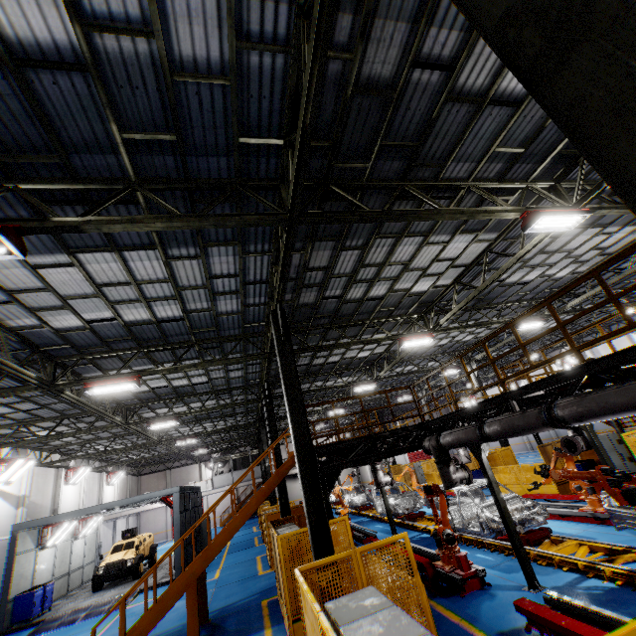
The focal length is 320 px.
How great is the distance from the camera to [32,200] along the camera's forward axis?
5.43 metres

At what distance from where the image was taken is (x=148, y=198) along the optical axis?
21.3ft

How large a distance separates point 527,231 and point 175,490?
2110 cm

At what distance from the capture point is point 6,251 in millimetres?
5078

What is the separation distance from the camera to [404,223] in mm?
9039

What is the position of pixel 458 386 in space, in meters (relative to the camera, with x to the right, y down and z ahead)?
(18.31, 8.86, 41.41)

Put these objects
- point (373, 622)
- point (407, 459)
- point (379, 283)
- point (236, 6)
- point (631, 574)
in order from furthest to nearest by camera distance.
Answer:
1. point (407, 459)
2. point (379, 283)
3. point (631, 574)
4. point (236, 6)
5. point (373, 622)

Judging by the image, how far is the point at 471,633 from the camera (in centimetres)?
636

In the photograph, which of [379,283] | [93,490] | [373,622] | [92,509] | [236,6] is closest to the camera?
[373,622]

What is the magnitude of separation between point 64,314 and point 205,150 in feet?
23.0

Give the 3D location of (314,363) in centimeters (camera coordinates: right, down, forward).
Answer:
(-21, 268, 1886)

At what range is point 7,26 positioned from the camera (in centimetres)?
391

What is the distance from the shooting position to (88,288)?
853 centimetres

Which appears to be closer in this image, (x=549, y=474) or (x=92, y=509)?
(x=549, y=474)

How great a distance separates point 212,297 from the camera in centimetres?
1010

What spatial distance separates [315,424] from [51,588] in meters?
22.3

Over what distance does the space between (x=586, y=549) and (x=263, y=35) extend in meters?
13.5

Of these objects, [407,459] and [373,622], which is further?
[407,459]

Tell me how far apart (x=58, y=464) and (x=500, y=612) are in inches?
1180

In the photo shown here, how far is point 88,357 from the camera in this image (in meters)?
11.6

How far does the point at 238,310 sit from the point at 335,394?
1886 cm

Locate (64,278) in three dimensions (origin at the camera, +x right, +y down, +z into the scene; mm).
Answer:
(-6384, -987, 7996)
